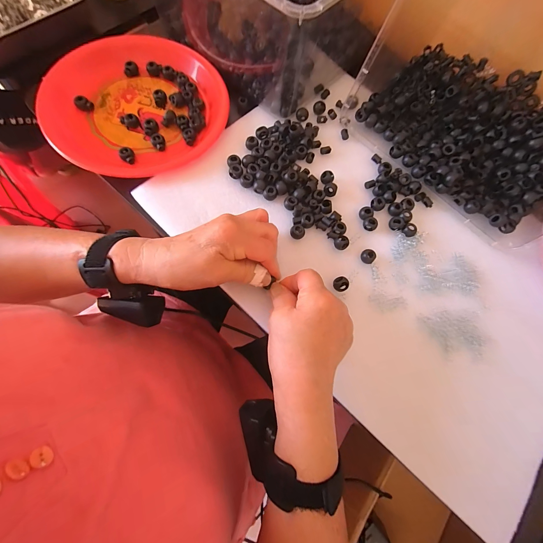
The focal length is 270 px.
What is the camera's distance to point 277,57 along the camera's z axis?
14.89 inches

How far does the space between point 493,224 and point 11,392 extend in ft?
1.663

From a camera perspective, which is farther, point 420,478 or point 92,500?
point 420,478

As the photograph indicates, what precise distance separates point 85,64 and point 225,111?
0.649ft

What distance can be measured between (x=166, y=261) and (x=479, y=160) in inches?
16.26

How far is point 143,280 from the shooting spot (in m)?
0.255

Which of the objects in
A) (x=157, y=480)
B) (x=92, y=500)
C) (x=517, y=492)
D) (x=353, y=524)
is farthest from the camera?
(x=353, y=524)

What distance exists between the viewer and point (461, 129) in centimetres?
37.6

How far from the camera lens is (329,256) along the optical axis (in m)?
0.333

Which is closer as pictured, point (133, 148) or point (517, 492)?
point (517, 492)

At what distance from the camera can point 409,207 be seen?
0.354 meters

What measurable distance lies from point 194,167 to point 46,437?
29.0 centimetres

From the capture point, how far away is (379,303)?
31.6 centimetres

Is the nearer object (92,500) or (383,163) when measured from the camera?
(92,500)

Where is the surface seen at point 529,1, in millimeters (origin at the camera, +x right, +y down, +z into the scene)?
(330, -344, 349)

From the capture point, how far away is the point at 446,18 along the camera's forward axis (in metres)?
0.390

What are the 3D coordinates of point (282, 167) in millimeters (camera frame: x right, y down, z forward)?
(14, -133, 351)

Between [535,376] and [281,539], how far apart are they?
0.306m

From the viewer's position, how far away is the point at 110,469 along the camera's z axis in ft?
0.593

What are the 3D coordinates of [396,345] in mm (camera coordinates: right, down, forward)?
(139, 83, 305)

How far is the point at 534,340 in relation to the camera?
316mm

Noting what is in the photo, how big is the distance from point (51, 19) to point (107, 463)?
21.00 inches

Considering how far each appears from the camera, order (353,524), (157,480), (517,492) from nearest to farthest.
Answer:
(157,480) → (517,492) → (353,524)
